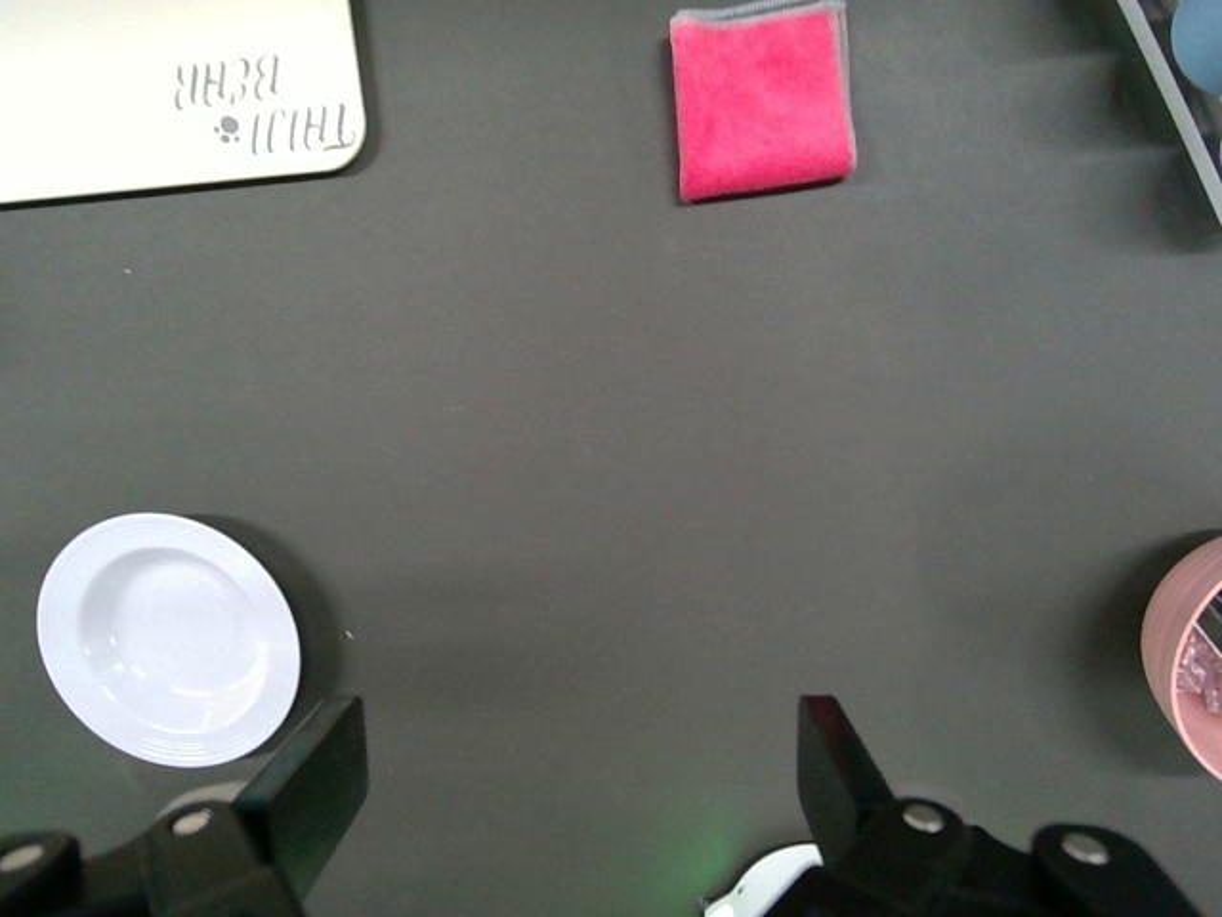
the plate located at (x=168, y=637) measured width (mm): 224
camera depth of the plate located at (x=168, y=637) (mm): 622
